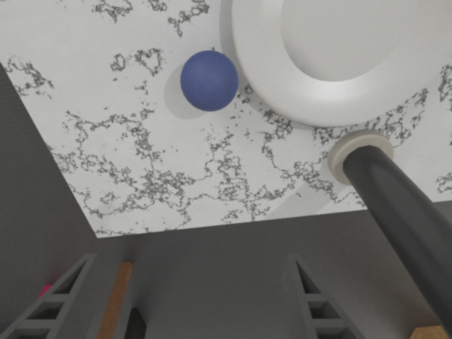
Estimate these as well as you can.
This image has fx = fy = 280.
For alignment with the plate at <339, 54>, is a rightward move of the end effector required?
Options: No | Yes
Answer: Yes
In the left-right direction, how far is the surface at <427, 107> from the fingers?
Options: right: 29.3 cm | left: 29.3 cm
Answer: right: 29.3 cm
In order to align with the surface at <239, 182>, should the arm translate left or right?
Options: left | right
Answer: right
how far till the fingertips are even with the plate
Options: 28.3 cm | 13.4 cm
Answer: 28.3 cm
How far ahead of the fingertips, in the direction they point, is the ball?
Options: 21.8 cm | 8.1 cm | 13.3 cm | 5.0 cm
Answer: 21.8 cm
